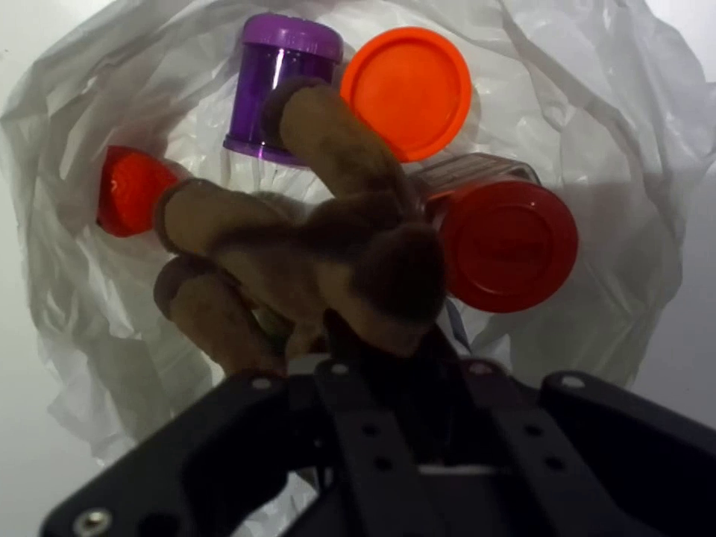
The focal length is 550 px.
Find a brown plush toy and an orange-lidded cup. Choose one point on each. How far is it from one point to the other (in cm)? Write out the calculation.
Brown plush toy: at (277, 261), depth: about 16.8 cm
Orange-lidded cup: at (409, 92), depth: about 21.6 cm
Offset across the image: about 8.5 cm
Depth offset = 21.6 - 16.8 = 4.8 cm
Distance = sqrt(offset across the image^2 + depth offset^2) = sqrt(8.5^2 + 4.8^2) = 9.8 cm
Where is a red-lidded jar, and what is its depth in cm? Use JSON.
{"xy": [509, 246], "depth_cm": 16.4}
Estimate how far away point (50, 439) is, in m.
0.353
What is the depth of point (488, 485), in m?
0.093
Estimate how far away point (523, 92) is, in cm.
25.0
